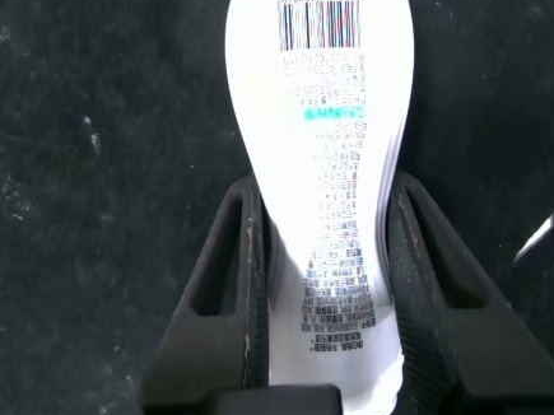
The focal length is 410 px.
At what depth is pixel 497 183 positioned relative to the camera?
0.436 ft

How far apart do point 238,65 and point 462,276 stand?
0.074m

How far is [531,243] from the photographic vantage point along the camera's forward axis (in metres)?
0.136

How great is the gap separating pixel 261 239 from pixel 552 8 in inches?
4.75

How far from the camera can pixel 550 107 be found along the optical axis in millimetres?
132

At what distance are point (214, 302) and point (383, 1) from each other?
0.274 feet

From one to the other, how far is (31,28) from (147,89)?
0.036 m

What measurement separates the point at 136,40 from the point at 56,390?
0.355ft

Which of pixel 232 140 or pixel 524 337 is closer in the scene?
pixel 524 337

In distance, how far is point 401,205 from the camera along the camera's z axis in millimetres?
101

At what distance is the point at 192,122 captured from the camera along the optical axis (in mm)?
122

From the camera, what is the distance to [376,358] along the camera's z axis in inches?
4.33

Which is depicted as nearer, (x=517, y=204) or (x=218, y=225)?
(x=218, y=225)

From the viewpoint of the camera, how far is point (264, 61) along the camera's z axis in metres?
0.105

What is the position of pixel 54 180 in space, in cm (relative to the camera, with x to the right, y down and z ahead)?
(-6.5, -0.8, 12.1)

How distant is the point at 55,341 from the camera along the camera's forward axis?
0.126m

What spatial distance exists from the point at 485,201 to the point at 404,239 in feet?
0.181

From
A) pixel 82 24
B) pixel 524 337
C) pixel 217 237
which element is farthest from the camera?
pixel 82 24

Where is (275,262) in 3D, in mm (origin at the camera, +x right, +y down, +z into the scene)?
(0, 15, 109)

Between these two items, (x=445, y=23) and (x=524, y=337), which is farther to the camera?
(x=445, y=23)

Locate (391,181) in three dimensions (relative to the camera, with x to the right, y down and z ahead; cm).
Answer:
(3.0, -0.7, 10.7)

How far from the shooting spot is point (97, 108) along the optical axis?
0.393 ft

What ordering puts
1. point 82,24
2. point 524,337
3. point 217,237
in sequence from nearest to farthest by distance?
point 524,337 < point 217,237 < point 82,24
